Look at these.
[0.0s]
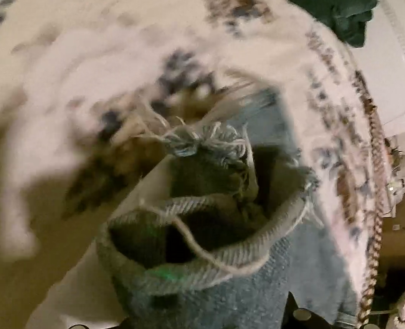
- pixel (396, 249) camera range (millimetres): 1251
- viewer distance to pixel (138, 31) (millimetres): 287
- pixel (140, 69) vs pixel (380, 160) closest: pixel (140, 69)
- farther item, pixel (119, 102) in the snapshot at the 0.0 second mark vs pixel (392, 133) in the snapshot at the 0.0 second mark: pixel (392, 133) in the snapshot at the 0.0 second mark
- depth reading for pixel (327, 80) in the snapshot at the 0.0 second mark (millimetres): 642
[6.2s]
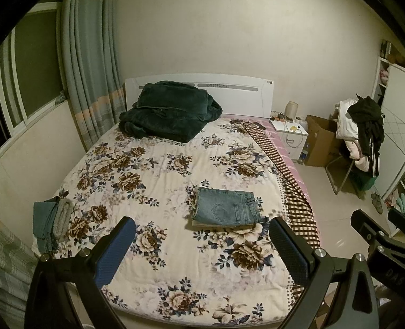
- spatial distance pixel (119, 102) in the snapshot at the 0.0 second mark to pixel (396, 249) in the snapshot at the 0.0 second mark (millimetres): 1984
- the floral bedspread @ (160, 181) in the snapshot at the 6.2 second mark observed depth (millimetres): 1072
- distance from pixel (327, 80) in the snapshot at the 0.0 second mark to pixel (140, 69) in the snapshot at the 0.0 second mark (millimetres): 615
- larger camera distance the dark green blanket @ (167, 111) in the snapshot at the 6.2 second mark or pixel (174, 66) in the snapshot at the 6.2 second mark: pixel (174, 66) in the snapshot at the 6.2 second mark
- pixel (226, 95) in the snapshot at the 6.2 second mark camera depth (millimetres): 1865
